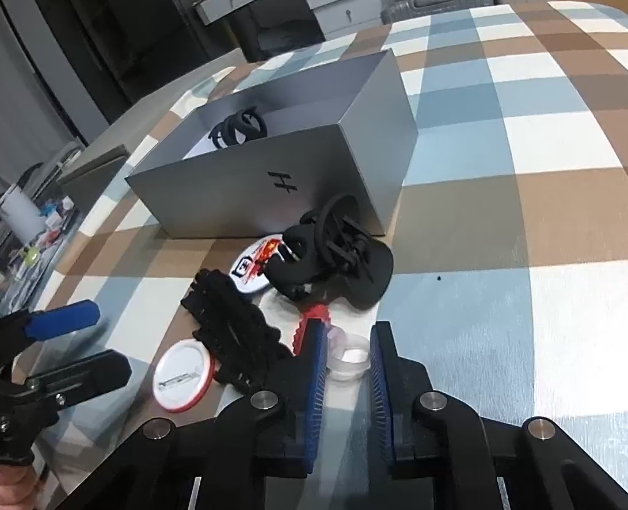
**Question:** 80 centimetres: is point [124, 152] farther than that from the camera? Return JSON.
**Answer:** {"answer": false}

